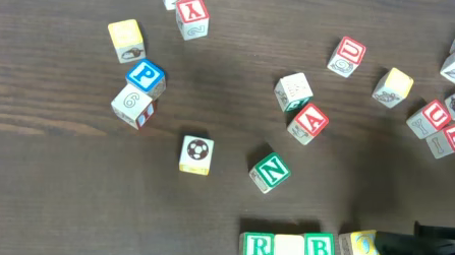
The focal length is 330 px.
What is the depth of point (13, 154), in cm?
32.9
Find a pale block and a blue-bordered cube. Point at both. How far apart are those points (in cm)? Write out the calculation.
Pale block: pixel (192, 16), depth ~ 36.5 cm
Blue-bordered cube: pixel (145, 76), depth ~ 33.8 cm
Offset across the image ~ 8.7 cm
Depth offset = 36.5 - 33.8 = 2.7 cm
Straight-line distance = sqrt(offset across the image**2 + depth offset**2) = sqrt(8.7**2 + 2.7**2) = 9.1 cm
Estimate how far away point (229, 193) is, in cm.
35.5
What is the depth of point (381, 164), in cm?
39.3
